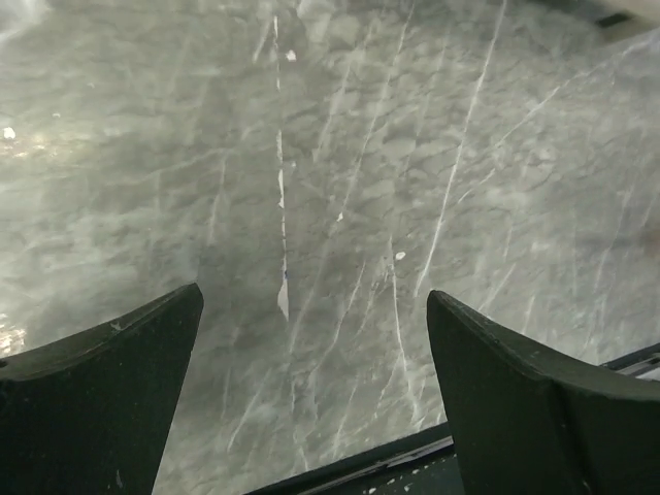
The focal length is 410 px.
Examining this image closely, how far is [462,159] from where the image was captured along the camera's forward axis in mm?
297

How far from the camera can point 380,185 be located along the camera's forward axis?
26.5cm

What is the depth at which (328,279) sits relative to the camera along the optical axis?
0.829 feet

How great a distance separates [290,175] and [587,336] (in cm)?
34.5

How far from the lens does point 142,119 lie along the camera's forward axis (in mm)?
197

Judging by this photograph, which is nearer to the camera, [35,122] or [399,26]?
[35,122]

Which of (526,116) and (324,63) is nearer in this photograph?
(324,63)

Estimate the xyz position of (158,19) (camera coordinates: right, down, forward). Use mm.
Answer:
(-84, -114, 196)

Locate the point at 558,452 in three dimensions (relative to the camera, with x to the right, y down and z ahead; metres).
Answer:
(0.037, 0.033, 0.064)

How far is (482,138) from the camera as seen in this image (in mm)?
305

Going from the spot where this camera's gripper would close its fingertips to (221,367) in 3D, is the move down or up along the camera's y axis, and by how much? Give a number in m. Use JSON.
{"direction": "down", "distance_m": 0.048}

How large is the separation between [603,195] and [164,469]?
431 mm

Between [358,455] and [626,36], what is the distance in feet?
1.389

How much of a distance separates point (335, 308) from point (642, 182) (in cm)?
38.0

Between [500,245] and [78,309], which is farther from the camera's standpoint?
[500,245]

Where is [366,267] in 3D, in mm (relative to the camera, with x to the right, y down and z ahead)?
(25, 11, 265)

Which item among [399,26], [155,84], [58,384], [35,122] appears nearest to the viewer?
[58,384]

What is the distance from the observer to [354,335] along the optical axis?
10.45 inches

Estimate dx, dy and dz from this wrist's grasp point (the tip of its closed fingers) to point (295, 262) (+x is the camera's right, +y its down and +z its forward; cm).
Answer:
(-1.4, -1.0, 9.2)

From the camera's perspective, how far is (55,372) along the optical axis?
0.072m

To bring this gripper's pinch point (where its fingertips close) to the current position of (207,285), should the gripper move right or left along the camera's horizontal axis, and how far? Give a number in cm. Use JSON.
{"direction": "left", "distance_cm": 5.9}

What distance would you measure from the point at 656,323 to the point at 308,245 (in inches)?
17.80

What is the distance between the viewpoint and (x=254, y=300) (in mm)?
231

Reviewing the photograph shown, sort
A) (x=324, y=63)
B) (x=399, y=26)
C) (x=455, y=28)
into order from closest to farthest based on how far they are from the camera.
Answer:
(x=324, y=63) < (x=399, y=26) < (x=455, y=28)

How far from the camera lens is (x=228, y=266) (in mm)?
223

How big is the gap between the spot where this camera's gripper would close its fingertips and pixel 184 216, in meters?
0.098

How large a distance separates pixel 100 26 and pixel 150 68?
26 millimetres
